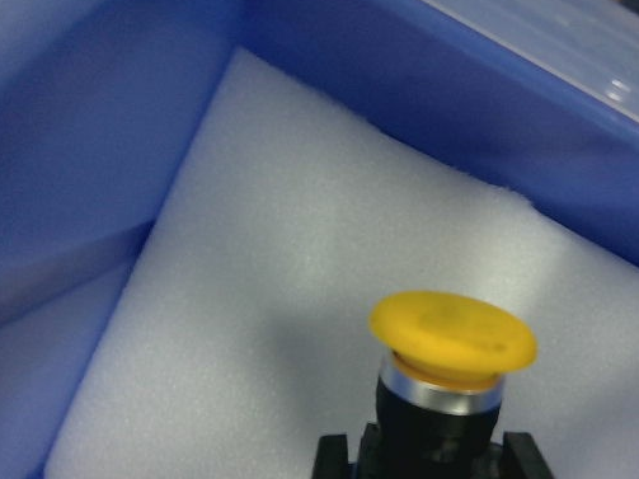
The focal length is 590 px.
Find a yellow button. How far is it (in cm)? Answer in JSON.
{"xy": [459, 338], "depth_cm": 13.4}
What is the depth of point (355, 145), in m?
0.163
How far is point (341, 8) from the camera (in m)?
0.127
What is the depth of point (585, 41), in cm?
12.7
